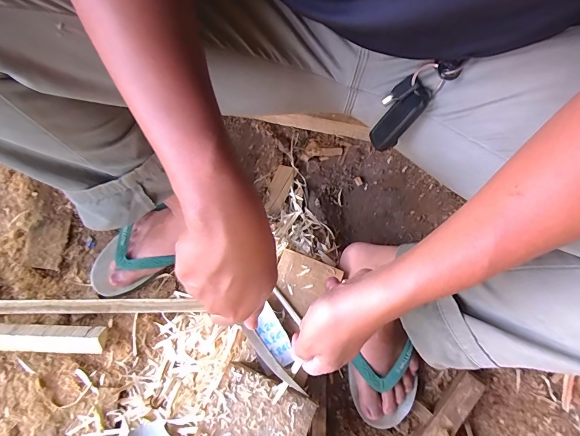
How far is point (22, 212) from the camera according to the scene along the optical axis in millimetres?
594

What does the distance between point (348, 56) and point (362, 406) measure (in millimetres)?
447

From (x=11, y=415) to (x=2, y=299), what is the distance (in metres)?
0.180

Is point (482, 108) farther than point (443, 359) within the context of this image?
No

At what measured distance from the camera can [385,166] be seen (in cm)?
63.2

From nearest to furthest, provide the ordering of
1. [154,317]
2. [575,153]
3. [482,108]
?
[575,153]
[482,108]
[154,317]

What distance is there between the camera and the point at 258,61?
1.184 feet

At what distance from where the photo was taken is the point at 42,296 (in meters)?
0.551

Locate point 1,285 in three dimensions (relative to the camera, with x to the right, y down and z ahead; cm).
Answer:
(-47.6, 11.1, 55.6)

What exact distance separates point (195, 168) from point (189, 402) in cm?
37.9

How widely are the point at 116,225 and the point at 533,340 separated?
47.5 centimetres

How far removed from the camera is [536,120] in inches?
11.77

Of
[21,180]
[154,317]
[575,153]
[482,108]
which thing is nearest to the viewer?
[575,153]

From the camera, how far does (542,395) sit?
20.93 inches

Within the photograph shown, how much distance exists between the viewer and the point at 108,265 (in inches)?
21.86

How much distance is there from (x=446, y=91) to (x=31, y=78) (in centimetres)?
35.7

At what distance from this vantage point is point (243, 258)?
0.868 feet

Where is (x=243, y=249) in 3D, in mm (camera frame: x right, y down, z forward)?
(-35, 24, 261)

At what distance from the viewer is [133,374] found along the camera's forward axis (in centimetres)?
48.7

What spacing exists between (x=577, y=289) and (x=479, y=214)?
123 millimetres

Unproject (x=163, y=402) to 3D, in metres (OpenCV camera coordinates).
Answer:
(-0.177, 0.258, 0.474)

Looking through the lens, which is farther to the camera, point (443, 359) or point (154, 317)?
point (154, 317)

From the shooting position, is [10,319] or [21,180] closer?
[10,319]
